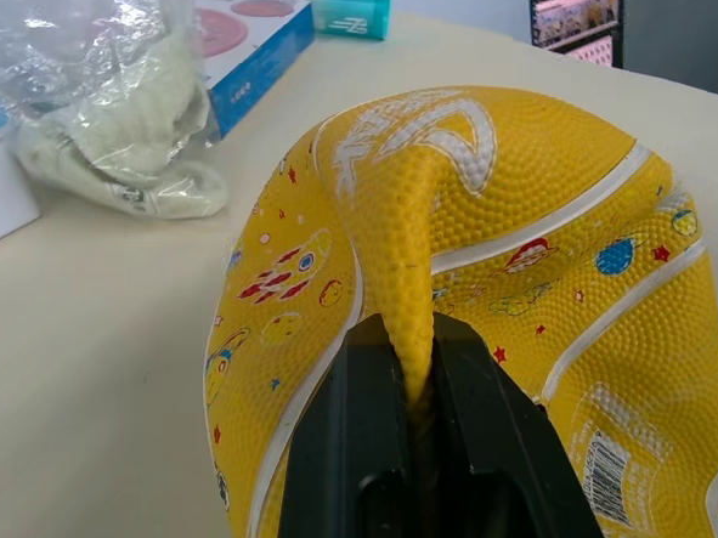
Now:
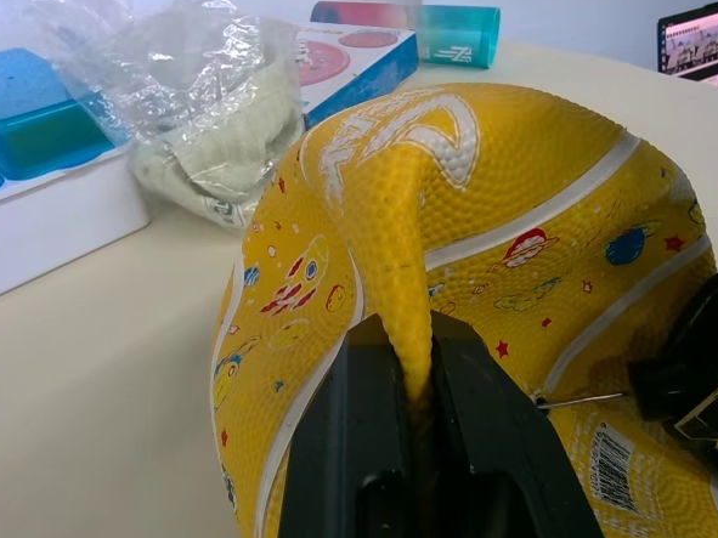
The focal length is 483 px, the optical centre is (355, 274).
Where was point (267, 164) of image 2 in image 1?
[176, 145]
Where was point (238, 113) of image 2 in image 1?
[140, 89]
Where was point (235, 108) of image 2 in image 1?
[135, 84]
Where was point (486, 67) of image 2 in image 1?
[381, 39]
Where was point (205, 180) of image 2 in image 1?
[110, 165]
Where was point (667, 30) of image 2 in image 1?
[537, 7]
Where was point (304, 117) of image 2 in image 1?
[208, 93]
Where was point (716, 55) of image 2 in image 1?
[577, 30]
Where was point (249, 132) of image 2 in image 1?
[155, 111]
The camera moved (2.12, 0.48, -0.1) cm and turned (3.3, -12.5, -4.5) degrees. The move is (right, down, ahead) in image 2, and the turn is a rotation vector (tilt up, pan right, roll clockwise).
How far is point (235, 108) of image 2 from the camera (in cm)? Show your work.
In image 1: (135, 84)
Lens distortion: small
Corrected for the turn = (135, 84) rotated by (-3.3, 12.5, 4.5) degrees = (268, 116)
Shift in x = 268 - 235 = 33 px
Pixels from centre = 268 - 355 = -87 px
Depth = (focal length · move right - pixels from centre · move ahead) / shift = (483 · 2.12 - (-87) · (-0.1)) / 33 = (1023.96 - 8.7) / 33 = 1015.26 / 33 = 30.8 cm
